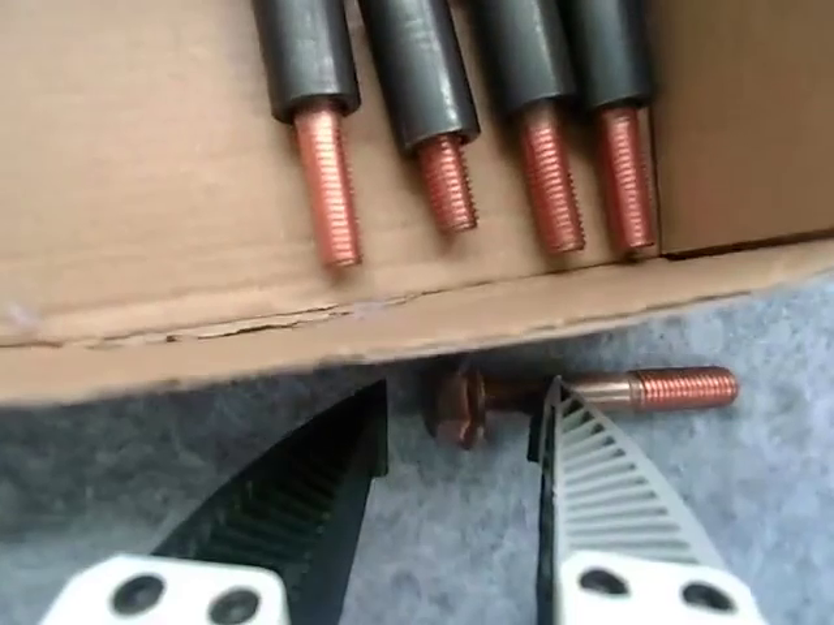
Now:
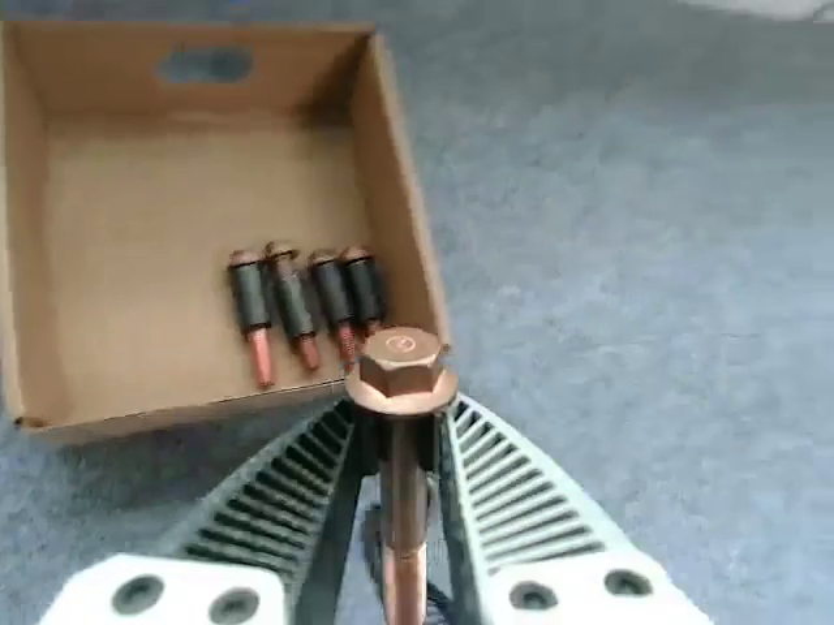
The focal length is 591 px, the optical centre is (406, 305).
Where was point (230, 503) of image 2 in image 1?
on the gripper
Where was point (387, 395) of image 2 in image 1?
moved
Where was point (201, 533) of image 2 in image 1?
on the gripper
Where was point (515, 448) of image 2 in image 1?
on the gripper
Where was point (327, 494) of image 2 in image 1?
on the gripper
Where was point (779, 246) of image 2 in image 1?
out of view
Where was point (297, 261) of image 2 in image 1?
out of view
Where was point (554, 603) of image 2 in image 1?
on the gripper
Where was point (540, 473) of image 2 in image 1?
on the gripper
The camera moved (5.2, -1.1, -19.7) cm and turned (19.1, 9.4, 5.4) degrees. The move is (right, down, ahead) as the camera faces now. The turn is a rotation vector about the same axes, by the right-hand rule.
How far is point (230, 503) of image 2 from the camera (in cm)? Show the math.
In image 1: it moves with the camera, so can't triangulate
Depth: about 9.0 cm
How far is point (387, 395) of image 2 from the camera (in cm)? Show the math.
In image 1: it moved, so can't triangulate
Depth: about 11.0 cm
